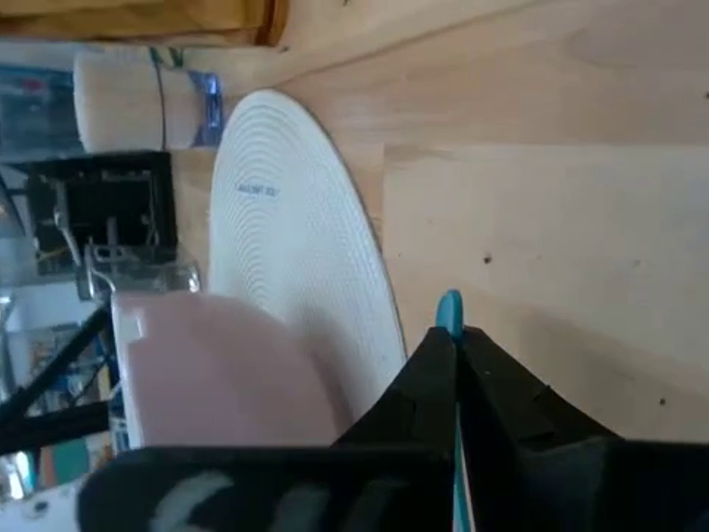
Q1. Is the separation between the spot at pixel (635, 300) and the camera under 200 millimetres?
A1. Yes

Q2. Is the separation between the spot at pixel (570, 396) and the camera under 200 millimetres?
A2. Yes

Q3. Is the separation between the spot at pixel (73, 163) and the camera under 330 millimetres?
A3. No

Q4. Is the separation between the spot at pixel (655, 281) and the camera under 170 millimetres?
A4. Yes

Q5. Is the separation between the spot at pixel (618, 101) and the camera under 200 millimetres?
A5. Yes

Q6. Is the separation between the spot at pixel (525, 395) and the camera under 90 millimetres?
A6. Yes

